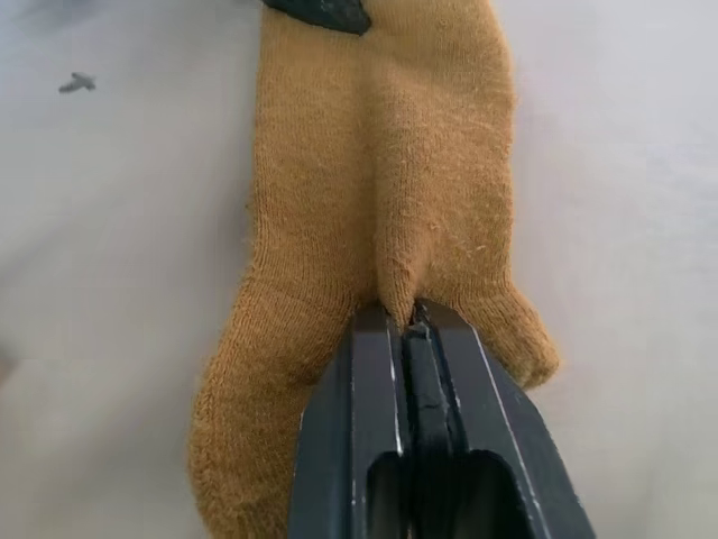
- Camera distance of the spot at pixel (435, 482) in millimetres?
= 59
- From where this photo was taken, how far away is the spot at pixel (628, 203) in millimetres?
= 126
- How far is the spot at pixel (110, 230) from me, looking through this camera in millimetres?
= 103
- depth of the spot at pixel (371, 194)
(Unit: millimetres)
= 109
